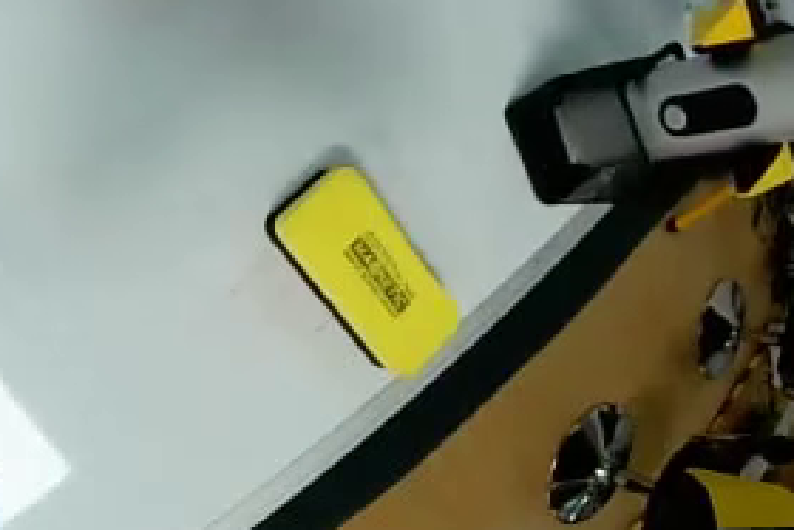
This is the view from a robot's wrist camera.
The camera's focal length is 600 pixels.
The yellow eraser at column 336, row 230 width in millimeters? Return JSON. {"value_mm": 53}
How far from the camera would you say the yellow eraser at column 336, row 230 is in millimeters? Return JSON. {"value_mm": 285}
